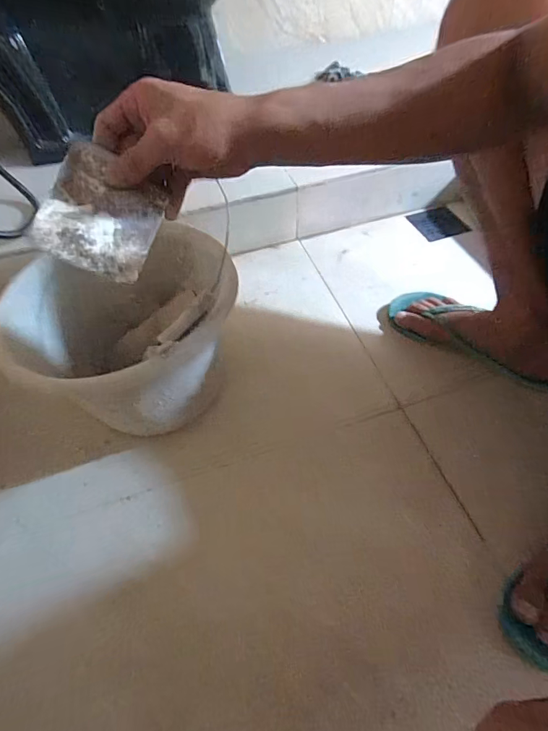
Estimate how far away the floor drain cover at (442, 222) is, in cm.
82.2
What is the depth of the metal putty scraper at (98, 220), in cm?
30.7
